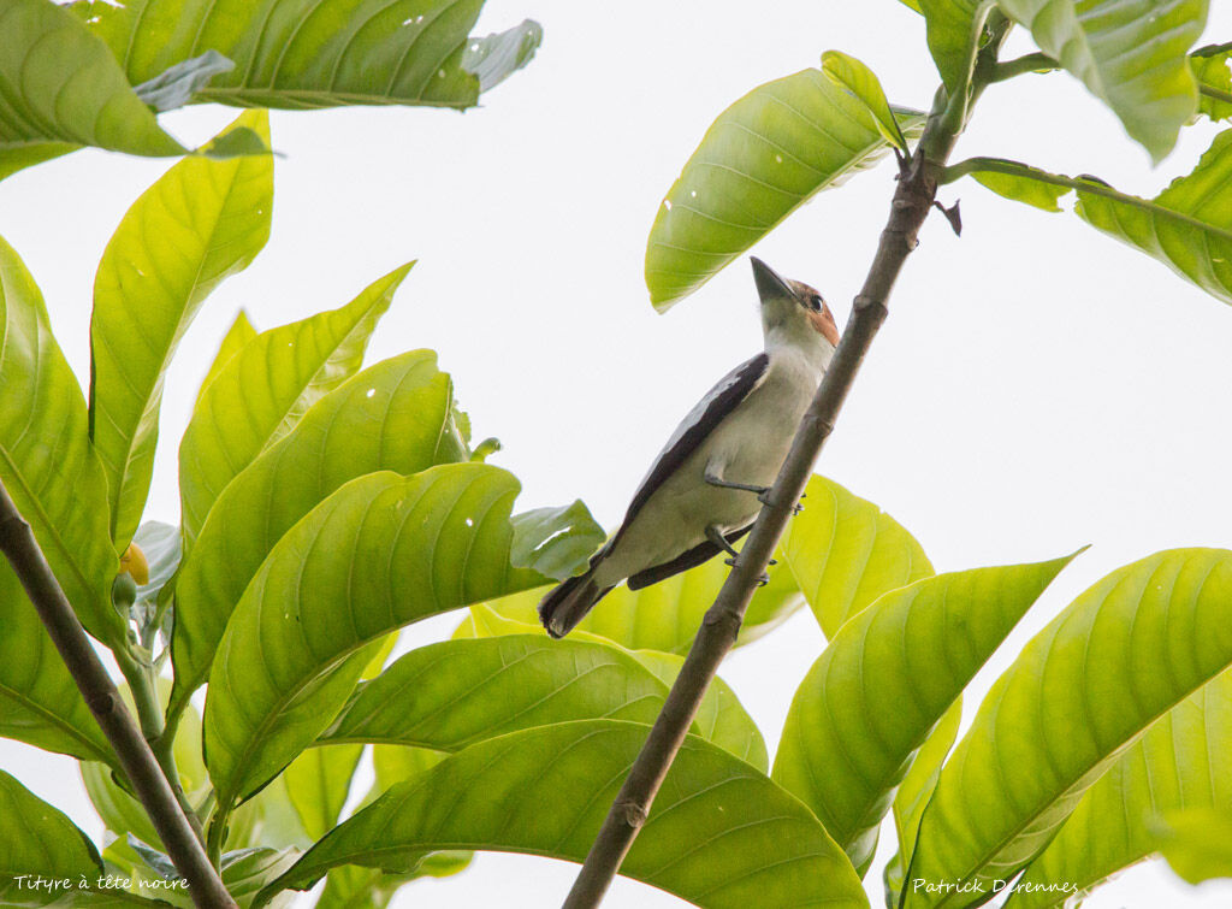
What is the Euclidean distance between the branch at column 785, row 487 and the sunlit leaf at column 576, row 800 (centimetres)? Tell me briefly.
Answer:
About 16.5 centimetres.
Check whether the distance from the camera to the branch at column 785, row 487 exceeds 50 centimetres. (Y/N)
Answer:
Y
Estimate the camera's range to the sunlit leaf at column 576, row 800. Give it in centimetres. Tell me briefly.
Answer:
Somewhere near 71.3 centimetres.
